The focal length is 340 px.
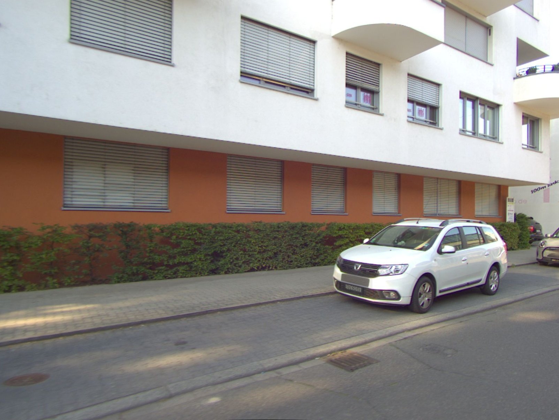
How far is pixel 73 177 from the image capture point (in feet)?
25.2

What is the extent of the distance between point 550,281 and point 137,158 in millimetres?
10849

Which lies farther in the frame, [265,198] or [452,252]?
[265,198]

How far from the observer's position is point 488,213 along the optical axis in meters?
17.4

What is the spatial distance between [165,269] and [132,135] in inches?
127

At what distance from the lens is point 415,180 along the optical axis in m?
14.1

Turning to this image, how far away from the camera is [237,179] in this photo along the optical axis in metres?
9.94

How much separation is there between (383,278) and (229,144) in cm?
482

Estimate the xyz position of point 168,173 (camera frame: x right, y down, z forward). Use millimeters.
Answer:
(-2827, -907, 8716)

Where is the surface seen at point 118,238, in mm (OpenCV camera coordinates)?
(-3791, 645, 7988)

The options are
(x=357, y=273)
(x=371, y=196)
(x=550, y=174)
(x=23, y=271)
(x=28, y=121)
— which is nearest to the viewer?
(x=357, y=273)

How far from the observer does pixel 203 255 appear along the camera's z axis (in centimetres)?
850

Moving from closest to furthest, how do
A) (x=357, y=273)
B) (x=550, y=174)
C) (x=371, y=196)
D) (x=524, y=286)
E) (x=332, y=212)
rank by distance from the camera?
(x=357, y=273)
(x=524, y=286)
(x=332, y=212)
(x=371, y=196)
(x=550, y=174)

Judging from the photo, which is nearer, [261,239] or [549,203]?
[261,239]

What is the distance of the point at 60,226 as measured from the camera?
7.36 meters

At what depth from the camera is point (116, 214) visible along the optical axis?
317 inches

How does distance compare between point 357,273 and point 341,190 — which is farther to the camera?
point 341,190

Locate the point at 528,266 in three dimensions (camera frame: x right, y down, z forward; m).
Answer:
(8.17, 1.79, 11.50)

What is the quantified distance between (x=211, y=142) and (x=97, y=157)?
2644 mm

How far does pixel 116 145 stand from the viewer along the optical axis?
816 centimetres

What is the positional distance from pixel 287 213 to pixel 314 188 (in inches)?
56.2

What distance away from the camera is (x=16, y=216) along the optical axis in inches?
276

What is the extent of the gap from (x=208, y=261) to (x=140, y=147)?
3.24m
